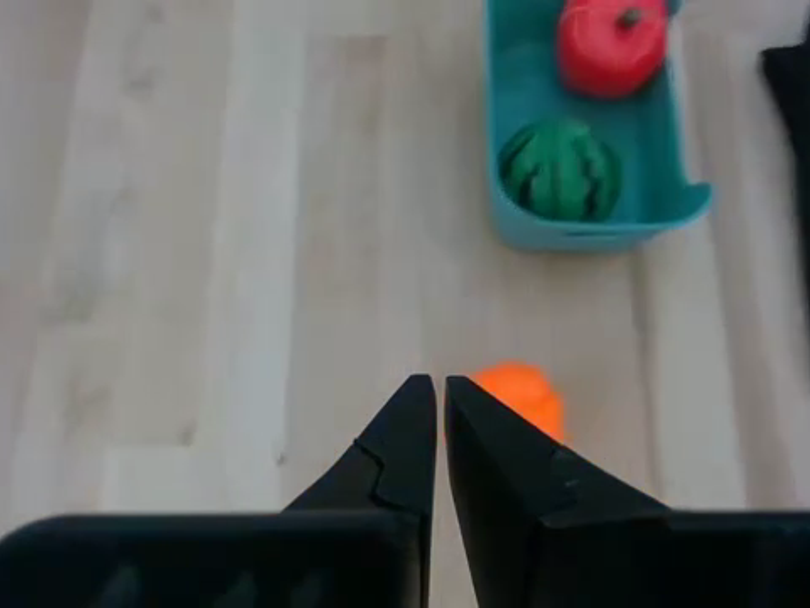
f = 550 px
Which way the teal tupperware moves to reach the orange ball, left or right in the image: left.
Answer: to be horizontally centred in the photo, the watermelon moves left.
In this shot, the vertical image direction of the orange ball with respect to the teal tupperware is down.
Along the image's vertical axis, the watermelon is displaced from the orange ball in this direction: up.
